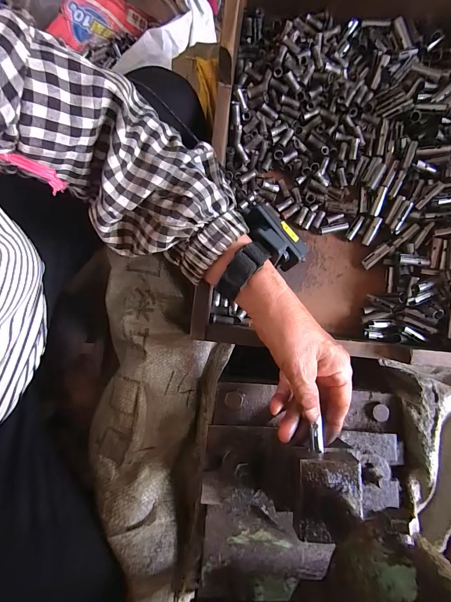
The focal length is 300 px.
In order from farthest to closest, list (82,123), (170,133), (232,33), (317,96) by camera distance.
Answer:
(317,96)
(232,33)
(170,133)
(82,123)

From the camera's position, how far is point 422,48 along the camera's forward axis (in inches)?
13.87

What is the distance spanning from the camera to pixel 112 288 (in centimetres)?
40.2

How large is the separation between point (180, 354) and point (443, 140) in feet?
1.334

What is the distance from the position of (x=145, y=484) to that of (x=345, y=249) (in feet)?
1.201

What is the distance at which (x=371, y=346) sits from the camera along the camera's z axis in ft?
1.067

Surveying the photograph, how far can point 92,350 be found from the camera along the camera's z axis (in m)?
0.750

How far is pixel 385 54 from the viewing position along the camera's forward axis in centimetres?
34.6

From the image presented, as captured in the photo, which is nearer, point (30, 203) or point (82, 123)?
point (82, 123)

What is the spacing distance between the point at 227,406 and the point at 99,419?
168mm

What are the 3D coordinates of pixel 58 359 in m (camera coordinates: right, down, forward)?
(-0.298, 0.104, 0.582)

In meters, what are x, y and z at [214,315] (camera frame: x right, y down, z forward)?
(-0.011, 0.017, 0.368)

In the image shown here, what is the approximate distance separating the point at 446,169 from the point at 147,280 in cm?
38.7

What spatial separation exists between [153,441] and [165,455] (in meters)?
0.022

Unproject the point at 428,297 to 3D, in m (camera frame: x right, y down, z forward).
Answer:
(0.239, -0.005, 0.336)

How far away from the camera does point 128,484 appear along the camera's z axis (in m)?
0.357

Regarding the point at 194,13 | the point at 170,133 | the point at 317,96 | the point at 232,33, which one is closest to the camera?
the point at 170,133

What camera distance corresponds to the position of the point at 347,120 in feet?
1.171

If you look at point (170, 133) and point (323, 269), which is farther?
point (323, 269)

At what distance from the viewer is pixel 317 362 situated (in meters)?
0.263

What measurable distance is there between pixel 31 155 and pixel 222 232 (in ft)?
0.490

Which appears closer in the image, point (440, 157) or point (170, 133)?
point (170, 133)

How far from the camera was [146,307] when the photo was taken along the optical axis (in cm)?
39.0
